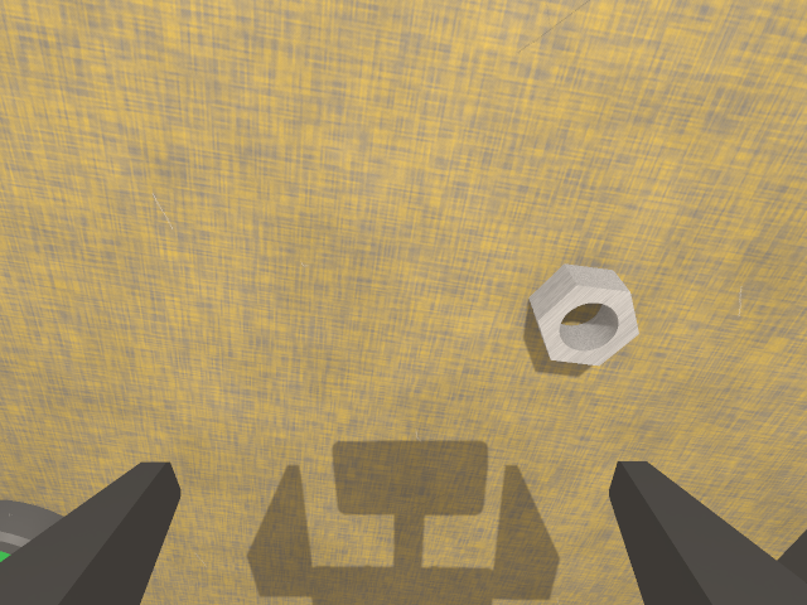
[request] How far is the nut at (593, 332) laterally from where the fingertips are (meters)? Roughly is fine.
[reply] 0.07m right
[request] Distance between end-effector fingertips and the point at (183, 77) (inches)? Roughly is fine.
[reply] 5in
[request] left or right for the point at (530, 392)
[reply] Right
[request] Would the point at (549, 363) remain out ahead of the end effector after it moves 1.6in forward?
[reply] Yes
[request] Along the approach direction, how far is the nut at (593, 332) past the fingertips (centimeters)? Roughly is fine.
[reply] 8cm
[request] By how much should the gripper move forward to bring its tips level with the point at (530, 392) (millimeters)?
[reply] 91mm
